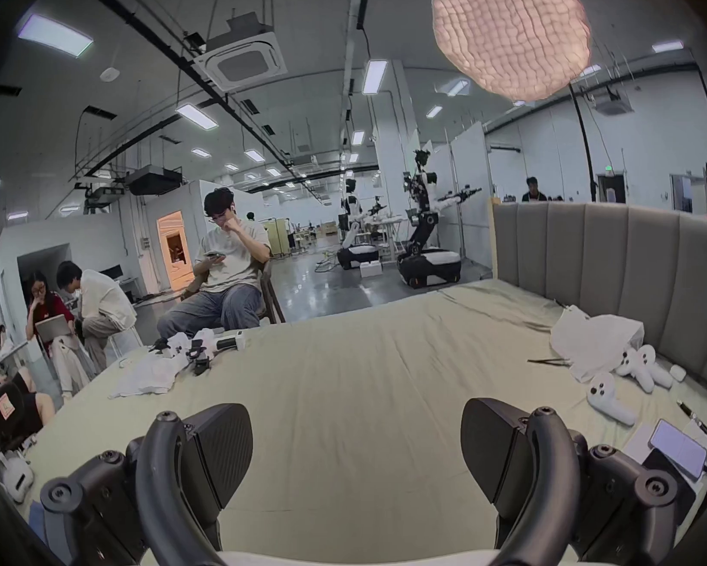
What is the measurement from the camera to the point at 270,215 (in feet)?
23.41

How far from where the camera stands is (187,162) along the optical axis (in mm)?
5782

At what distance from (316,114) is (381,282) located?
5.92 meters

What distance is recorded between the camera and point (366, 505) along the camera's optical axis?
247 millimetres

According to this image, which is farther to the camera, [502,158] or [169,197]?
[502,158]

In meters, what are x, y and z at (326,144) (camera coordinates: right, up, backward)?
(-0.877, 4.457, -7.062)

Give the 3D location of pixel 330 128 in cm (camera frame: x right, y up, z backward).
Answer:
(-73.6, 482.6, -667.3)

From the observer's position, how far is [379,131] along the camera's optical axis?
5325 millimetres

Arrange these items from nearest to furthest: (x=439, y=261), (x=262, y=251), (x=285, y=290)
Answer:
(x=262, y=251)
(x=439, y=261)
(x=285, y=290)

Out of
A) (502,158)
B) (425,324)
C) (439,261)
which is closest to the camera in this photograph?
(425,324)

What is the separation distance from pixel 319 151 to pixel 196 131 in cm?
388.5

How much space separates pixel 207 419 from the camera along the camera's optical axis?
2.96 inches

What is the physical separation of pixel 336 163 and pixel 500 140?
5710 mm

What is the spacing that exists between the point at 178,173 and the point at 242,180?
7.006ft

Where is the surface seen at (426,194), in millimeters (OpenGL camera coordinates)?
(770, 947, -2434)

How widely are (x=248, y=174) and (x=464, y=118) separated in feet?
23.38

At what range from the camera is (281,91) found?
4.99 meters

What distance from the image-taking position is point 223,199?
1398mm

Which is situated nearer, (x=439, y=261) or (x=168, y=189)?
(x=439, y=261)

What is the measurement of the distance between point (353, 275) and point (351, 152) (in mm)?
4898

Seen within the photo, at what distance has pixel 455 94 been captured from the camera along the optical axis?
537.3cm

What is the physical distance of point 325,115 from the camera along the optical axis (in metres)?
6.15

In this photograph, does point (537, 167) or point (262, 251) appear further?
point (537, 167)
